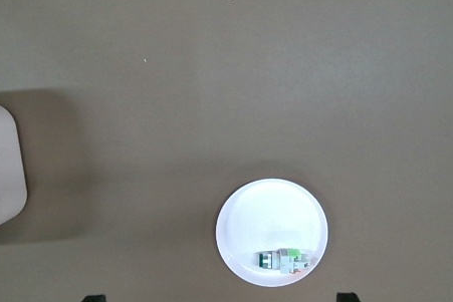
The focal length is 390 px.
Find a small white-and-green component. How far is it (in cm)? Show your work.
Position in the image: (290, 261)
Endpoints: (258, 261), (308, 261)
Span in the image = 308 − 258 = 50 px
Real span ≈ 8.4 cm
Distance from the camera = focal length × real span ÷ span in the image = 390 × 8.4 ÷ 50 = 65.5 cm
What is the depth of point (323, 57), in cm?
62.0
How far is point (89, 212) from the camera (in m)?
0.661
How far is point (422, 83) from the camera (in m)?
0.621
